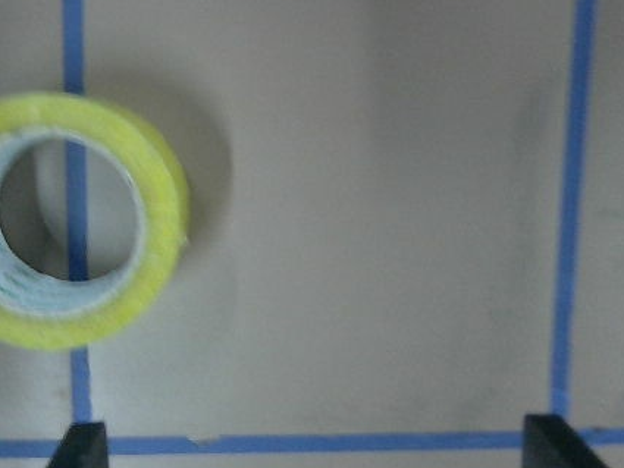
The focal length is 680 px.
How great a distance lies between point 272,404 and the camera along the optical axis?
357 mm

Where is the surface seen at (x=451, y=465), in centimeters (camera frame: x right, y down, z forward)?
(7.2, 12.0, 37.1)

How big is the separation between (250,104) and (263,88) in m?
0.010

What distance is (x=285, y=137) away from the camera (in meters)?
0.332

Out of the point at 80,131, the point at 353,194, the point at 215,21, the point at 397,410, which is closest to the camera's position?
the point at 80,131

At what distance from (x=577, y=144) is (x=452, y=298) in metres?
0.098

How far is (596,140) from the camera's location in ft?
1.131

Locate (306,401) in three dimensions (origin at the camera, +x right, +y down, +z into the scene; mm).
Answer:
(-3, 86, 358)

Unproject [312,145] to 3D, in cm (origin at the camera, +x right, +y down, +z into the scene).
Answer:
(0.0, -4.3, 33.4)

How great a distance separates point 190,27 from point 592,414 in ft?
0.933

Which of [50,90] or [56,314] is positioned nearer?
[56,314]

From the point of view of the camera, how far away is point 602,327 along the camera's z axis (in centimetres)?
36.3

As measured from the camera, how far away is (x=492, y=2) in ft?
1.076

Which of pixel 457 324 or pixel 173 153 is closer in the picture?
pixel 173 153

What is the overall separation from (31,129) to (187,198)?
0.082 m

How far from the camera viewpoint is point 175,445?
0.358 meters

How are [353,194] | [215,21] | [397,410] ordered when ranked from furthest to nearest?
[397,410], [353,194], [215,21]

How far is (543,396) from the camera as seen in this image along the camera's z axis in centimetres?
36.8

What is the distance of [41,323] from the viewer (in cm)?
29.0

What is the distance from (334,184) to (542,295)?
0.120 m

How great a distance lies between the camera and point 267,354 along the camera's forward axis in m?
0.352

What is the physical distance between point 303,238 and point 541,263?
0.120 m
